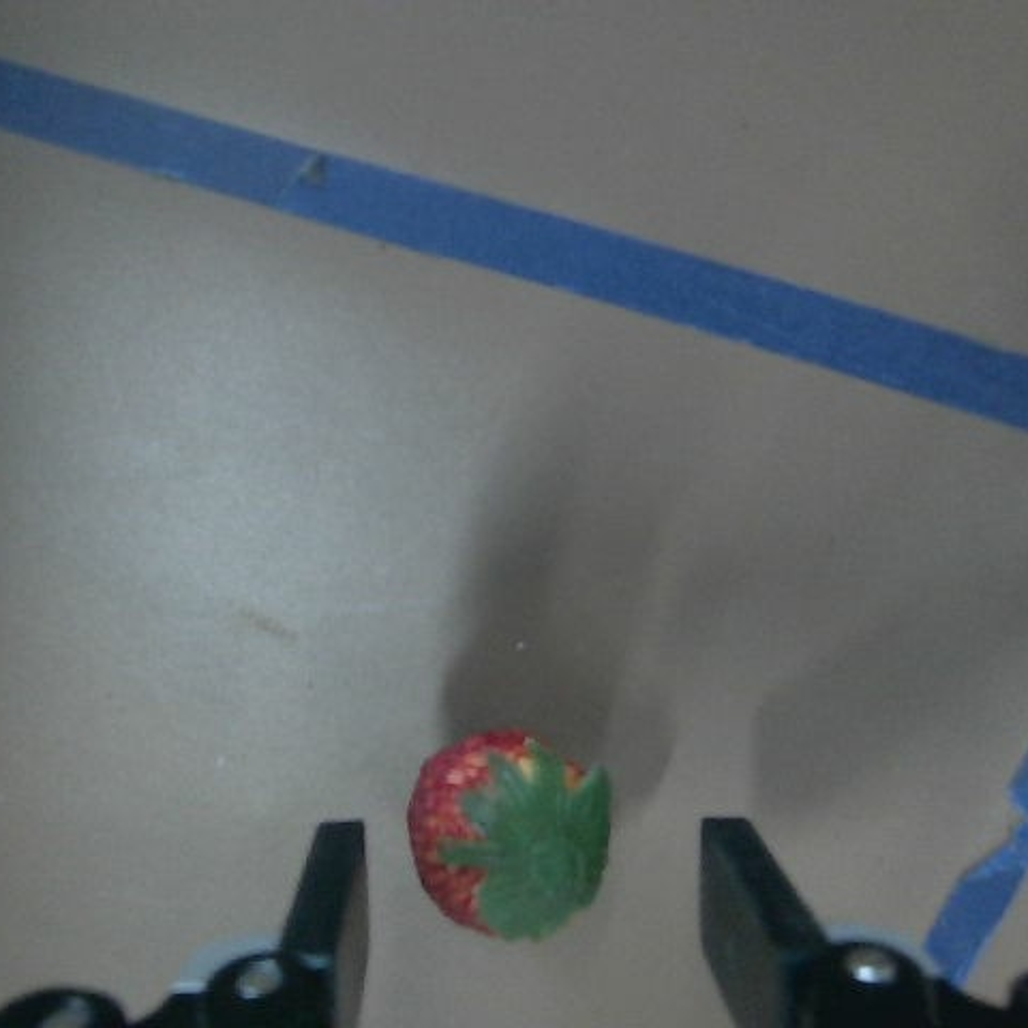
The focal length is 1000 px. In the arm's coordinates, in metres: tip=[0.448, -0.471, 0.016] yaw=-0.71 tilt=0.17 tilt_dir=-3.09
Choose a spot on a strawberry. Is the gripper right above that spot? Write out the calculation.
Strawberry: pixel (508, 823)
Spot straight below the gripper: (533, 875)
Offset right in the picture: about -0.003 m
Offset up in the picture: about 0.017 m
Picture right, in the arm's axes = (cos(yaw), sin(yaw)) = (cos(-0.71), sin(-0.71)) = (0.758, -0.652)
Picture up, in the arm's axes = (-sin(yaw), cos(yaw)) = (0.652, 0.758)
Move = offset right * picture right + offset up * picture up = -0.003 * (0.758, -0.652) + 0.017 * (0.652, 0.758) = (0.009, 0.015) m
Target = tip + move = (0.448, -0.471) + (0.009, 0.015) = (0.457, -0.456) m
Length of the move = sqrt(0.009^2 + 0.015^2) = 0.017 m
Lined up (within 0.02 m)? 0.017 < 0.02, so yes
